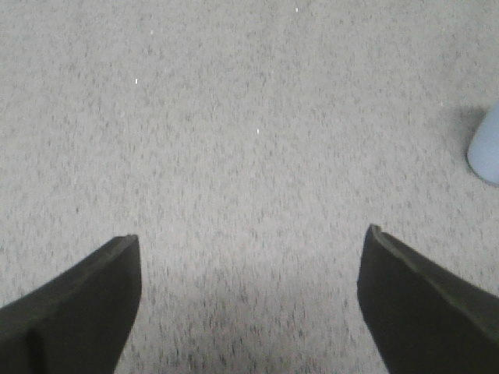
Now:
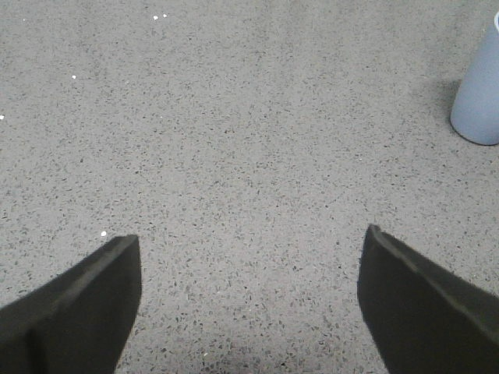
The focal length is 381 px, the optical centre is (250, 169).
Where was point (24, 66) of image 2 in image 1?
[12, 96]
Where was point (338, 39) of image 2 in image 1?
[350, 56]
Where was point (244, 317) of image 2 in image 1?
out of view
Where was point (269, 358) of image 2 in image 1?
out of view
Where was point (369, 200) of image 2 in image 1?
hidden
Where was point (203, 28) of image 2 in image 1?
[204, 44]
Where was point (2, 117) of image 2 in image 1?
out of view
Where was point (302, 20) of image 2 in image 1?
[311, 33]
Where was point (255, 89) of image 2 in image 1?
[260, 121]
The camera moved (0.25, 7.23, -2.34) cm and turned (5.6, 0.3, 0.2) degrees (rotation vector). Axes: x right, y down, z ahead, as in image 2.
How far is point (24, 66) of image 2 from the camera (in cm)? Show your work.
In image 1: (12, 96)
Lens distortion: small
Without the rotation = (12, 96) rotated by (-5.6, -0.3, -0.2) degrees = (12, 135)
Parallax in y = 135 − 66 = 69 px
Pixels from centre = 135 − 169 = -34 px
Depth = (focal length × move down − pixels from centre × move ahead) ÷ parallax = (381 × 7.23 − (-34) × (-2.34)) ÷ 69 = (2754.63 − 79.56) ÷ 69 = 2675.07 ÷ 69 = 38.8 cm
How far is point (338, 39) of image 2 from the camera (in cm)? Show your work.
In image 1: (350, 56)
Lens distortion: small
Without the rotation = (350, 56) rotated by (-5.6, -0.3, -0.2) degrees = (345, 95)
Parallax in y = 95 − 39 = 56 px
Pixels from centre = 95 − 169 = -74 px
Depth = (focal length × move down − pixels from centre × move ahead) ÷ parallax = (381 × 7.23 − (-74) × (-2.34)) ÷ 56 = (2754.63 − 173.16) ÷ 56 = 2581.47 ÷ 56 = 46.1 cm
